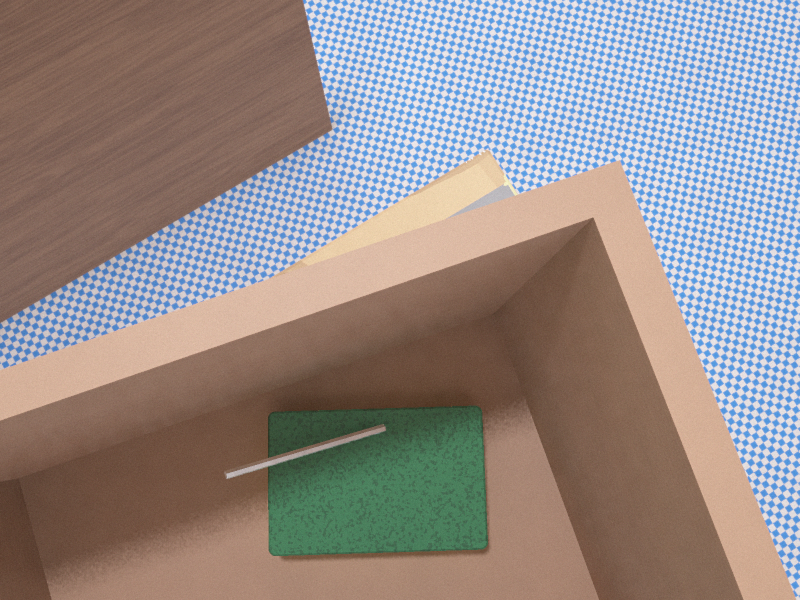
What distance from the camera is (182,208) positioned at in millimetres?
1088

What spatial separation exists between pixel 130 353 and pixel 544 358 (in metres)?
0.19

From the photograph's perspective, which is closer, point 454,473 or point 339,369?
point 454,473

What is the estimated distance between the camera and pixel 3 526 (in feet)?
1.25

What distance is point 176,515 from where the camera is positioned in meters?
0.41

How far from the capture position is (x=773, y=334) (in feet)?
3.60

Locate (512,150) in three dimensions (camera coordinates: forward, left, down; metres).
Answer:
(1.134, -0.168, -0.223)

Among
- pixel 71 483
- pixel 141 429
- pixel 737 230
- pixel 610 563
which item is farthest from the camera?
pixel 737 230

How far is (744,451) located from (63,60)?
976 millimetres

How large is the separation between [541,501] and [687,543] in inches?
7.44

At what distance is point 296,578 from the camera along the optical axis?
40.5cm

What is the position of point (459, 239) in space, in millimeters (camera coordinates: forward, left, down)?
(210, -16, -17)

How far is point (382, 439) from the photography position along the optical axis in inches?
15.33

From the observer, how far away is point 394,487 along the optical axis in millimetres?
386

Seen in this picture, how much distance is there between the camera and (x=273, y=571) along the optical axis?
15.97 inches

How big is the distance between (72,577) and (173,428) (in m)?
0.09

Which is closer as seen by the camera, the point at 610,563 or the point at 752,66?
the point at 610,563

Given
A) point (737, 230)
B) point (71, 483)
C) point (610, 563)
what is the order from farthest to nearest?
point (737, 230) → point (71, 483) → point (610, 563)

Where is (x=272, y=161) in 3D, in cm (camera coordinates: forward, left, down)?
(111.7, 18.7, -20.3)

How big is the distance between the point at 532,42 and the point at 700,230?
378 millimetres

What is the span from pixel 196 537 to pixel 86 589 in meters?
0.06

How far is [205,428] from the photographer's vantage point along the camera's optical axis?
416mm

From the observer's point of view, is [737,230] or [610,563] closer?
[610,563]
